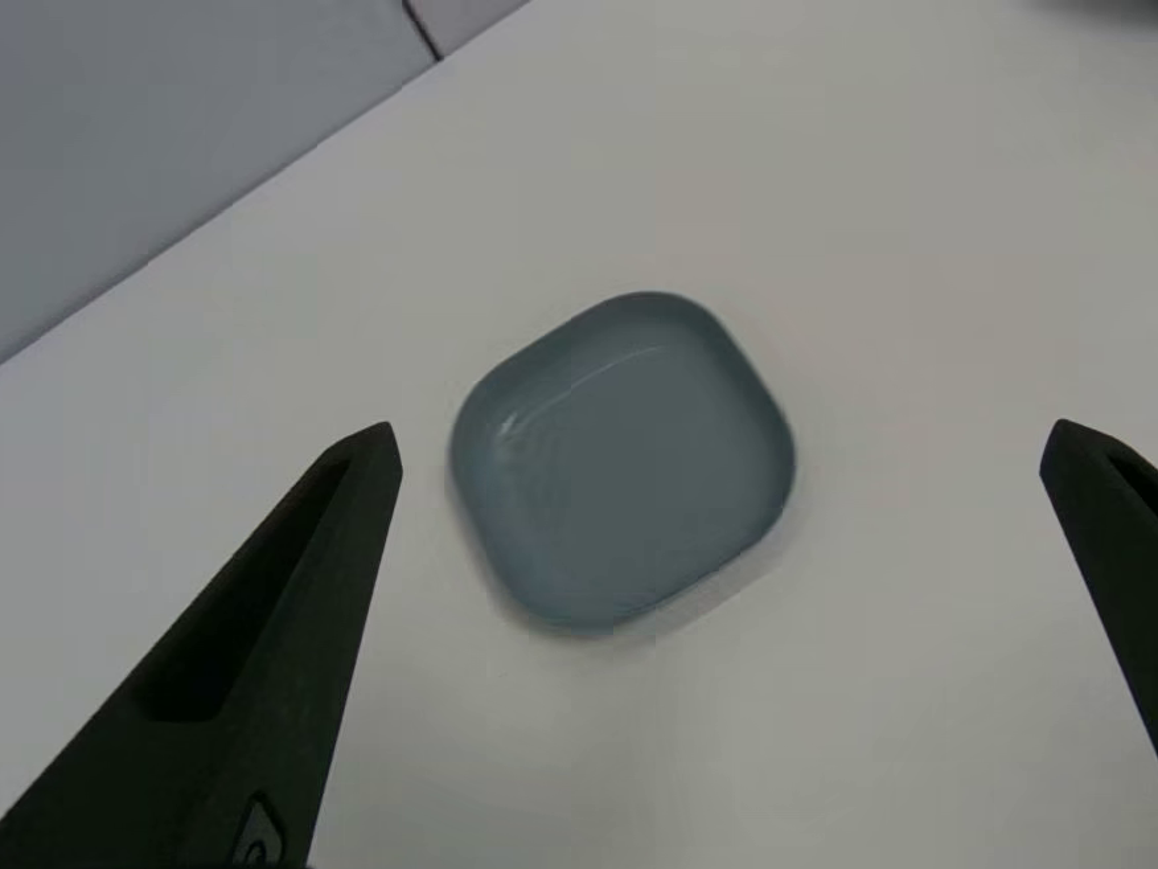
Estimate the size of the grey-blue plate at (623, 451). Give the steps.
Physical span ≈ 13.7 cm
Opposite edges: (482, 545), (755, 373)
Span in the image = √((755 - 482)² + (545 - 373)²) = 323 px
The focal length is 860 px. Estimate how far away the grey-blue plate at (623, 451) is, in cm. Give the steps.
Depth = focal length · physical span / span in the image = 860 · 13.7 / 323 = 36.5 cm
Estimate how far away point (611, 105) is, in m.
0.45
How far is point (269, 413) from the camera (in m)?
0.44
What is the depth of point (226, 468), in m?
0.43
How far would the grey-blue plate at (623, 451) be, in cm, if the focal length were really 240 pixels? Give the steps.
Depth = focal length · physical span / span in the image = 240 · 13.7 / 323 = 10.2 cm
